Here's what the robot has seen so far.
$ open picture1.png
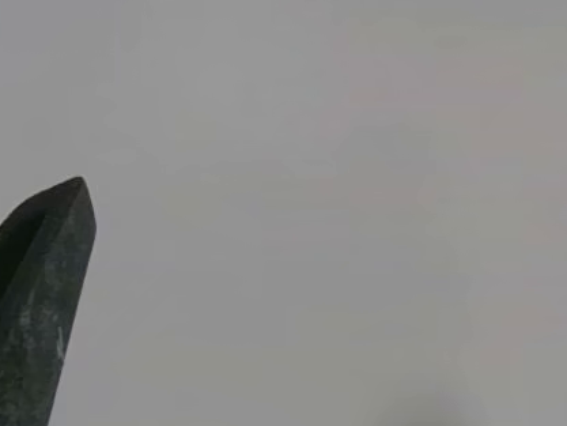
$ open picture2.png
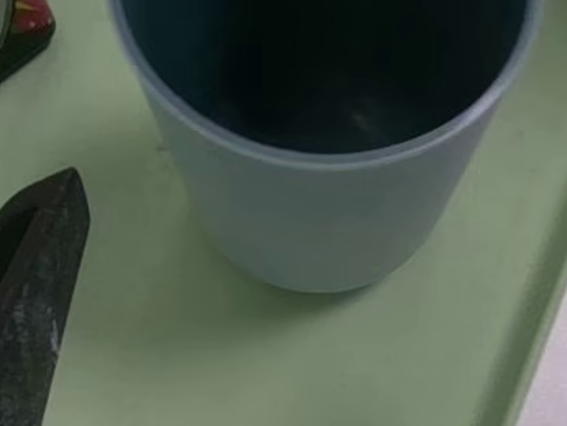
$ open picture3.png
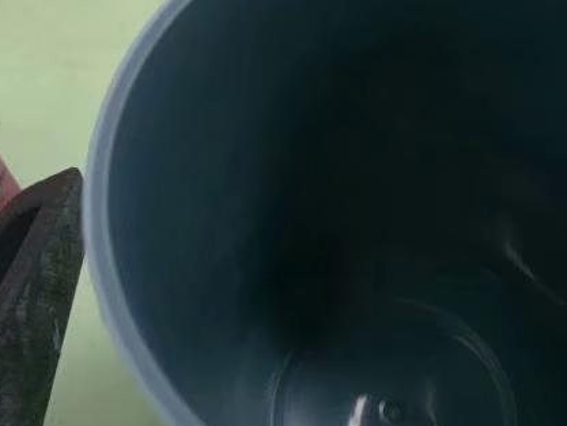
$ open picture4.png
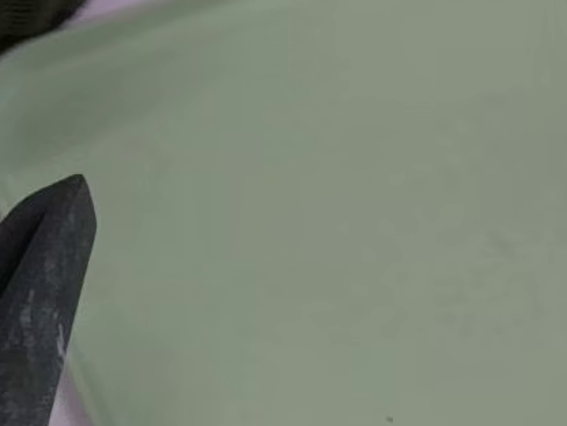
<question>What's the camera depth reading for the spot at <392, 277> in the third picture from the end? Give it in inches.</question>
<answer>Around 9.2 in.</answer>
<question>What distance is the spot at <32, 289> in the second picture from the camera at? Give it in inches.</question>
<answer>4.0 in, roughly.</answer>
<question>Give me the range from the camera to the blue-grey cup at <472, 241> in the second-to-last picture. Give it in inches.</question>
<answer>Around 5.6 in.</answer>
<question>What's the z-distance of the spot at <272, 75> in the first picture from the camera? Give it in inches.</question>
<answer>Looks like 11.9 in.</answer>
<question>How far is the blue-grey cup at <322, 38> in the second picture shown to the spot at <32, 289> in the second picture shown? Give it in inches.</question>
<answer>That's roughly 5.3 in.</answer>
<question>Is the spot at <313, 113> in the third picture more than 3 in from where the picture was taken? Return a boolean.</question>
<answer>True</answer>
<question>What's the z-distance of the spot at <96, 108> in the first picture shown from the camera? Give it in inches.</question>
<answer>Somewhere near 11.7 in.</answer>
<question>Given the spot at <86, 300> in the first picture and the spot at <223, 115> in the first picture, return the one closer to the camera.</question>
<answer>Looks like the spot at <86, 300> in the first picture.</answer>
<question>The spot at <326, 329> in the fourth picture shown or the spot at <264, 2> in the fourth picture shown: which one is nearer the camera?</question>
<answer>Closer: the spot at <326, 329> in the fourth picture shown</answer>
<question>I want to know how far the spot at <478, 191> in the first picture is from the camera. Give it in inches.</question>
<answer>About 9.9 in from the camera.</answer>
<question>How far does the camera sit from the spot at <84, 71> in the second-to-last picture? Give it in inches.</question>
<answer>I'd say 8.5 in.</answer>
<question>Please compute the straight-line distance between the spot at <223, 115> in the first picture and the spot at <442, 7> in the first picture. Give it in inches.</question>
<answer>My estimate is 3.9 in.</answer>
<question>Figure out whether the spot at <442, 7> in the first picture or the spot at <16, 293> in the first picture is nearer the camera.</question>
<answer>Pretty sure it's the spot at <16, 293> in the first picture.</answer>
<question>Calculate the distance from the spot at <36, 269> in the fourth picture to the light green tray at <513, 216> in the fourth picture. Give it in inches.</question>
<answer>About 10.1 in, straight-line.</answer>
